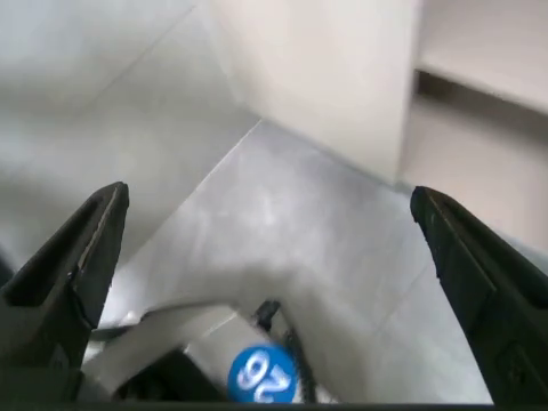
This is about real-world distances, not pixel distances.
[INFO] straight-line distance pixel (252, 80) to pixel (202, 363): 579mm.
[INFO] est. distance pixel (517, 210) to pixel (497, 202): 35mm.
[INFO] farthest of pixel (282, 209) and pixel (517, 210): Pixel (282, 209).
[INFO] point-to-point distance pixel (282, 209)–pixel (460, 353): 455mm.
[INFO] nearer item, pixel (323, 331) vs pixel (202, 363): Pixel (202, 363).
